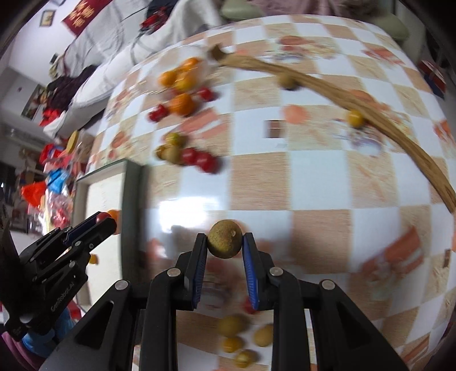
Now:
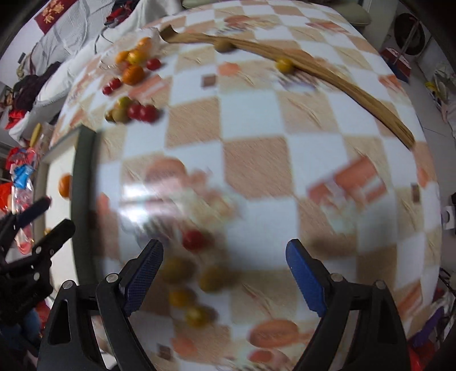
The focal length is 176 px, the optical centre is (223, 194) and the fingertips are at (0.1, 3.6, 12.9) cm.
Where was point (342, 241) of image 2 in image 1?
[377, 307]
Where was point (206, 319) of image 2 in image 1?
[251, 362]
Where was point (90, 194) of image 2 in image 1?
[140, 236]
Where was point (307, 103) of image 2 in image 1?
[373, 168]
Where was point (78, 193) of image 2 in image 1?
[126, 231]
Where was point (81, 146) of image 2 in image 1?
[128, 183]
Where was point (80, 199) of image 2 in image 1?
[129, 238]
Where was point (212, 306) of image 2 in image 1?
[257, 351]
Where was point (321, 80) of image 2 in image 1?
[387, 137]
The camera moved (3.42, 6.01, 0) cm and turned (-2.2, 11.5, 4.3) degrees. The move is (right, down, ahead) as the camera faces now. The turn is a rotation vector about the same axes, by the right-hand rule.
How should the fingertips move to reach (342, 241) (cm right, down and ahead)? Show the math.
In image 1: (377, 307)
Lens distortion: too large to triangulate
Estimated depth ≈ 13.7 cm
Right of the camera ≈ 11.5 cm
Down from the camera ≈ 4.4 cm
From the fingertips = (right, down, depth) − fingertips = (11.5, 4.4, 13.7) − (0.1, 3.6, 12.9) = (11.4, 0.8, 0.8) cm
Between the fingers? no
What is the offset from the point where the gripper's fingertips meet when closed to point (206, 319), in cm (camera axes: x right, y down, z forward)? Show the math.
In image 1: (251, 362)
Lens distortion: too large to triangulate
Estimated depth ≈ 13.7 cm
Right of the camera ≈ -1.6 cm
Down from the camera ≈ 11.9 cm
From the fingertips = (right, down, depth) − fingertips = (-1.6, 11.9, 13.7) − (0.1, 3.6, 12.9) = (-1.7, 8.3, 0.8) cm
Between the fingers? no
